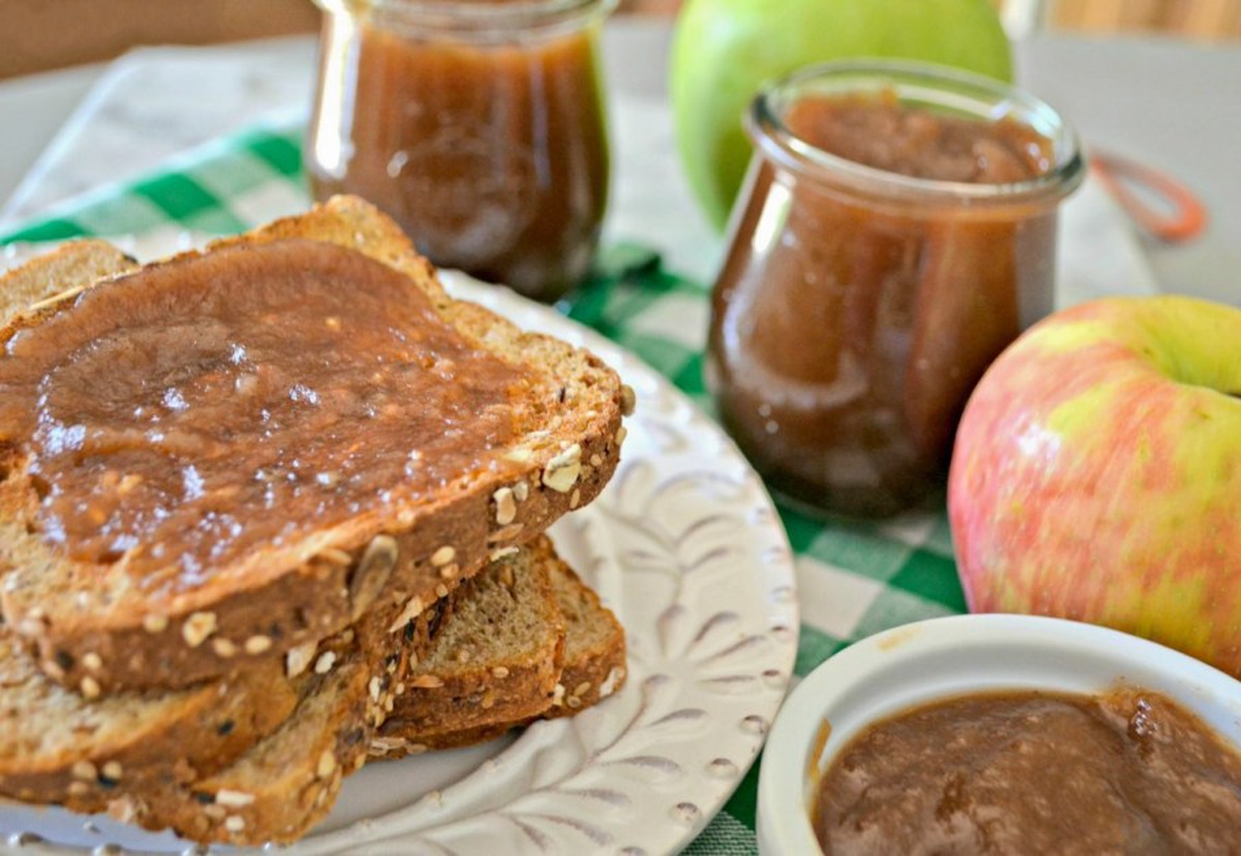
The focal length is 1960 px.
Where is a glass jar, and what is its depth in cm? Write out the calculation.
Pixel: (878, 274)
Edges: (796, 502), (955, 74)
Size in pixels = √((955 − 796)² + (502 − 74)²) = 457 px
Real size ≈ 9.1 cm
Depth = focal length × real size ÷ size in pixels = 1960 × 9.1 ÷ 457 = 39.0 cm
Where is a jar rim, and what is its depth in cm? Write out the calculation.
Pixel: (928, 94)
Edges: (749, 110), (1081, 149)
Size in pixels = √((1081 − 749)² + (149 − 110)²) = 334 px
Real size ≈ 6.9 cm
Depth = focal length × real size ÷ size in pixels = 1960 × 6.9 ÷ 334 = 40.5 cm
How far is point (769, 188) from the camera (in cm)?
39.8
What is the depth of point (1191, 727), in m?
0.319
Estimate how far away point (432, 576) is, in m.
0.317
